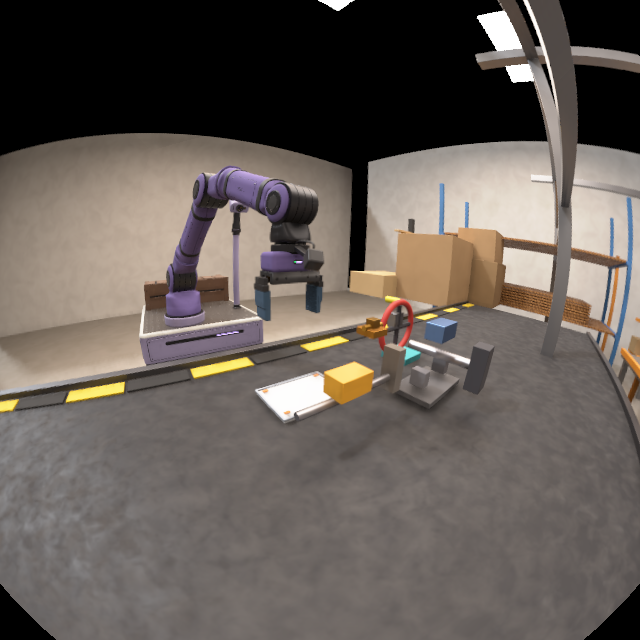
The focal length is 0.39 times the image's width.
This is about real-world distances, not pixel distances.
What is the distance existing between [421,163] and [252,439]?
7.08 metres

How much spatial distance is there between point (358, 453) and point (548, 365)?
1094mm

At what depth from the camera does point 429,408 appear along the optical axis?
0.61m

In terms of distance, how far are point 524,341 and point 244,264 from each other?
20.049 feet

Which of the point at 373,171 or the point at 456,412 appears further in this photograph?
the point at 373,171

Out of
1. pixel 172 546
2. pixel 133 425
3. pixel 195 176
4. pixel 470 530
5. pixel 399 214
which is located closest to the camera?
pixel 172 546

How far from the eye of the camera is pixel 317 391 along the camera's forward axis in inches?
27.71

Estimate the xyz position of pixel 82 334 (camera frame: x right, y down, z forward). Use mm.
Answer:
(-4408, 269, 3144)

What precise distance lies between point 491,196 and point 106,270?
340.35 inches

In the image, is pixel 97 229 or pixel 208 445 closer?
pixel 208 445

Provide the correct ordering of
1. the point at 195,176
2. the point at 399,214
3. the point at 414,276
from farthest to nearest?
the point at 399,214, the point at 195,176, the point at 414,276

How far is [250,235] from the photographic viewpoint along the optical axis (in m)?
6.04

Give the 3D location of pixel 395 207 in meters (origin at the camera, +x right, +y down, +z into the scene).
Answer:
(2.103, -3.134, 6.267)

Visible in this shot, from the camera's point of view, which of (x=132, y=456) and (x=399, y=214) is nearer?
(x=132, y=456)

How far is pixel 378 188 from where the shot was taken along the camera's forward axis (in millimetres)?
6578

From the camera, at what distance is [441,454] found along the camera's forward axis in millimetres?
451

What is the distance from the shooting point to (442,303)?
6.756ft

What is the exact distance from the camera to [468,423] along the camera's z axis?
0.55 m

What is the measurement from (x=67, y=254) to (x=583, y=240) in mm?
10573

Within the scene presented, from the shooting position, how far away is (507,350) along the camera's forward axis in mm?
1048

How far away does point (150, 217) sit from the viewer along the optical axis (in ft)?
14.35

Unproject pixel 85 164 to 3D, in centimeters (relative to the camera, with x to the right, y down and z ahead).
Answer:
(-514.5, -341.2, 294.3)

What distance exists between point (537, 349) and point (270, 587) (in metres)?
1.58
